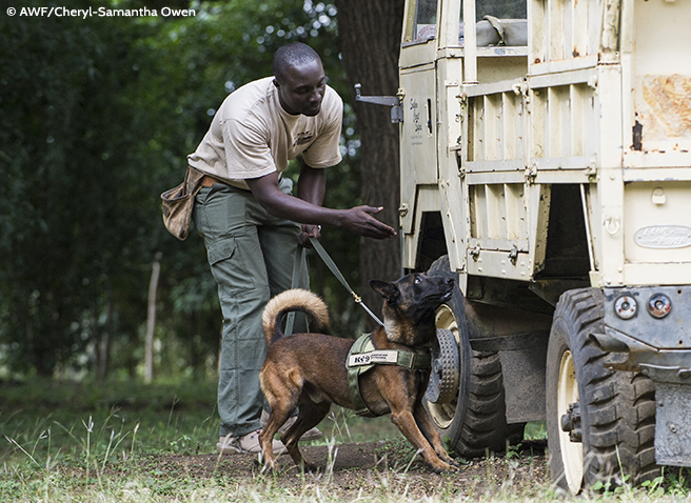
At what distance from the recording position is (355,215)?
31.1ft

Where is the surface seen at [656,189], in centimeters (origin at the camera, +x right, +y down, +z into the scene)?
(114, -23, 662)

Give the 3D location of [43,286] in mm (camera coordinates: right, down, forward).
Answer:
(-4470, 523, 26734)

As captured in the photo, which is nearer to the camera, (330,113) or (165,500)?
(165,500)

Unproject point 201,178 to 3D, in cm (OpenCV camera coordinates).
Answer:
(-91, -46, 1137)

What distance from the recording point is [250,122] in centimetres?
1030

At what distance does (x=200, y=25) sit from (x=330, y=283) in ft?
14.8

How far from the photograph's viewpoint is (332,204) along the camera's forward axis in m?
23.3

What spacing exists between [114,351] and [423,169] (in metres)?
25.7

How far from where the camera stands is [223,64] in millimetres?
24297

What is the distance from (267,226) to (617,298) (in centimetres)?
528

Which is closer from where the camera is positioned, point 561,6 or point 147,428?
point 561,6

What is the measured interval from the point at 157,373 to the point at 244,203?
24165 millimetres

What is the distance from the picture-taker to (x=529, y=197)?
7.75 m

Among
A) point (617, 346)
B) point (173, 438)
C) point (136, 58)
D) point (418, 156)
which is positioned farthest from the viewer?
point (136, 58)

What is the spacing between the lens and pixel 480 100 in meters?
8.90

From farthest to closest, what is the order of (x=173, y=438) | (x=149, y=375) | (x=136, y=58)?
(x=149, y=375) > (x=136, y=58) > (x=173, y=438)

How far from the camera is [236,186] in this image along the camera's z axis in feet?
36.5

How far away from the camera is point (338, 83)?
23187 mm

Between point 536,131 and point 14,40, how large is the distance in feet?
37.8

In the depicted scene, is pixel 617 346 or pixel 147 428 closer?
pixel 617 346

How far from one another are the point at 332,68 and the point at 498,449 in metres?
13.7

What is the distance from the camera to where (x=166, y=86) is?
26.3 meters
